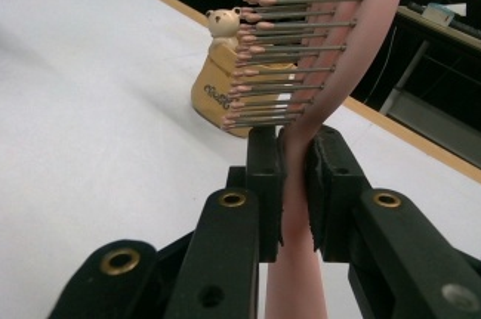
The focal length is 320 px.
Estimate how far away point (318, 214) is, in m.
0.08
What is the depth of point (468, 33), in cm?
120.5
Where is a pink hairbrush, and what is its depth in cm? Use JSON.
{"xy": [320, 14], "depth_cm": 8.3}
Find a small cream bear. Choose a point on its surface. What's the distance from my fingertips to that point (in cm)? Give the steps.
Where the fingertips would meet: pixel (291, 160), depth ≈ 11.2 cm
Small cream bear: pixel (224, 19), depth ≈ 27.0 cm
Forward = object depth - fingertip depth = 27.0 - 11.2 = 15.8 cm
Right of the fingertips ≈ -4.4 cm
Down from the fingertips ≈ -10.9 cm
Straight-line distance = √(forward² + right² + down²) = √(15.8² + (-4.4)² + (-10.9)²) = 19.7 cm
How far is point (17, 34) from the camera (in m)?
0.33
